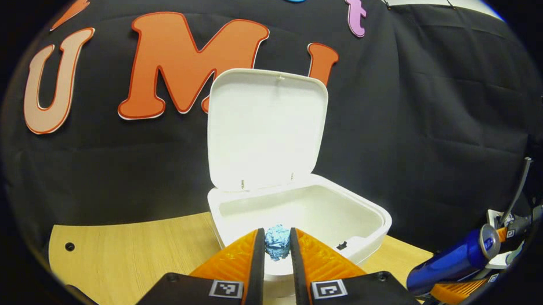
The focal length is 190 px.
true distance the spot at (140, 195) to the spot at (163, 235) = 15.3 centimeters
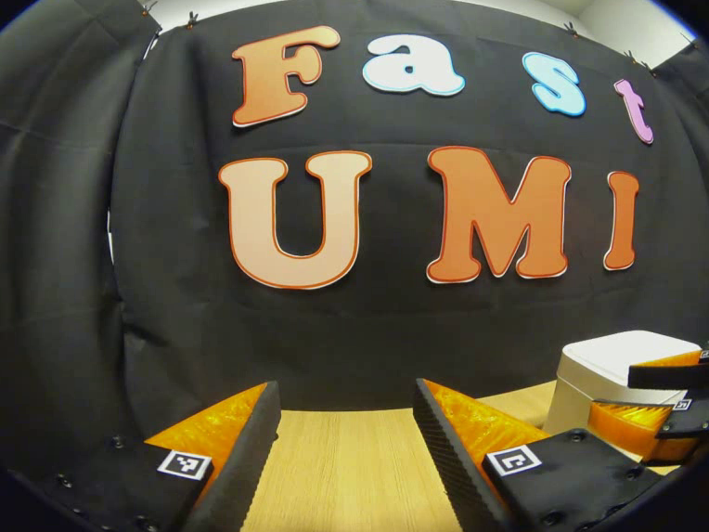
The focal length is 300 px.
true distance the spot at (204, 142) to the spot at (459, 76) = 63.8 centimeters
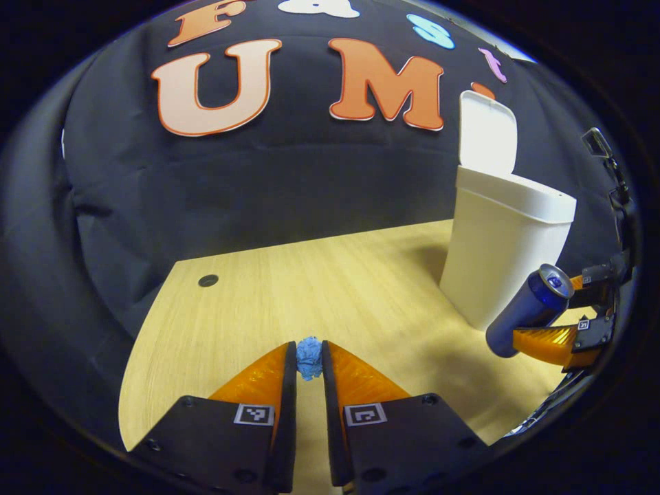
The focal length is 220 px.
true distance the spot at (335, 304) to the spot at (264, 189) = 35.0 centimeters
